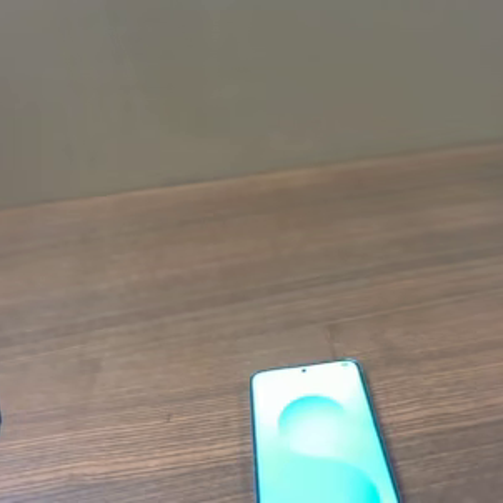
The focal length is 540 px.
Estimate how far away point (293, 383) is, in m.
0.331
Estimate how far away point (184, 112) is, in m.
0.595
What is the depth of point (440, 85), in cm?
61.5
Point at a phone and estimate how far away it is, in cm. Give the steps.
Pixel: (317, 437)
Opposite edges: (254, 437), (379, 430)
Size in pixels = sqrt((379 - 254)^2 + (437 - 430)^2) = 125 px
Physical size ≈ 6.9 cm
Depth = focal length * physical size / size in pixels = 540 * 6.9 / 125 = 29.8 cm
